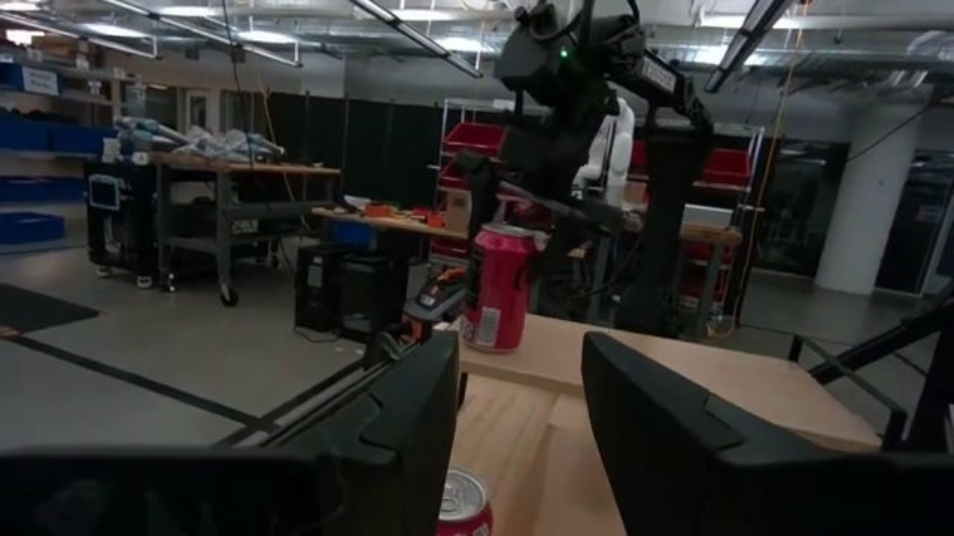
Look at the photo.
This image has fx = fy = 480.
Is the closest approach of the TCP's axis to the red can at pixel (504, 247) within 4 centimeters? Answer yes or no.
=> No
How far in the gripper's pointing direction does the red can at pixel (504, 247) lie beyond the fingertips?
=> 34.6 centimeters
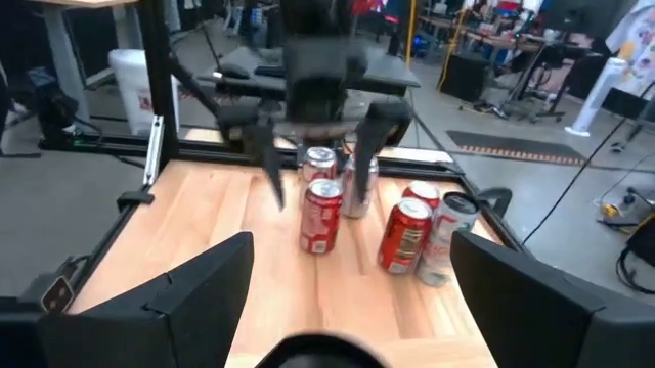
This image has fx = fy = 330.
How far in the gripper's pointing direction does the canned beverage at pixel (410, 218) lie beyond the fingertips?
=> 35.9 centimeters
